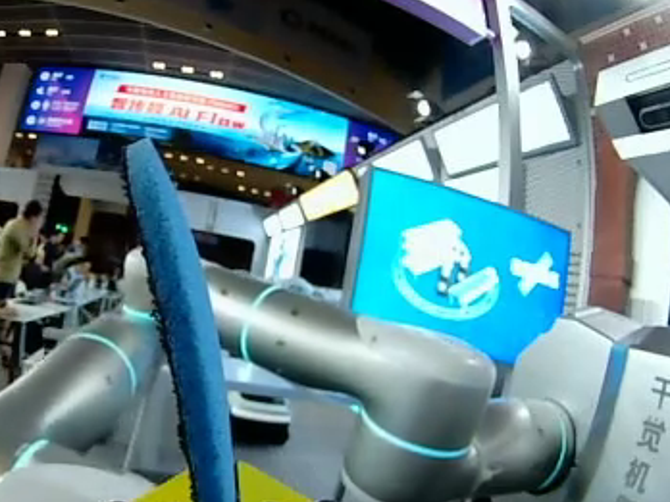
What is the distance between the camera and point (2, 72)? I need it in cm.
Maybe 448.2 centimetres.

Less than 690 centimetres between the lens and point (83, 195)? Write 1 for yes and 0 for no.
1

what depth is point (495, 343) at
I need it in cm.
Its depth is about 166.5 centimetres.

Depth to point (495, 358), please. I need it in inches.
Somewhere near 65.5 inches.

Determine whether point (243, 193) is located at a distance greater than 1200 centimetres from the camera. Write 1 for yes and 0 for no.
0

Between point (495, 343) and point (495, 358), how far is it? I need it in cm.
I'd say 6.8 centimetres.

